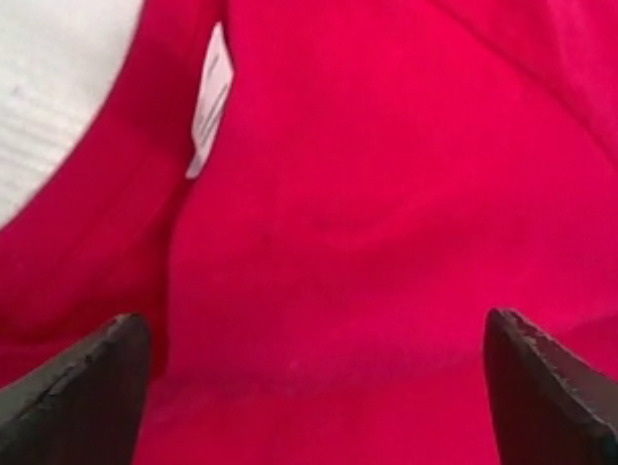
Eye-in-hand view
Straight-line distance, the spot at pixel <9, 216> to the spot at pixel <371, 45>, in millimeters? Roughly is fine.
118
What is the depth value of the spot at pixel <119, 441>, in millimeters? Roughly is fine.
133
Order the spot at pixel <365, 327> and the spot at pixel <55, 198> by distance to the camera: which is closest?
spot at pixel <55, 198>
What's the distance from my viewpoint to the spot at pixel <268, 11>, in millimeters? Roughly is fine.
230
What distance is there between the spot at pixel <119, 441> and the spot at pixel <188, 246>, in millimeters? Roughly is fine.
96
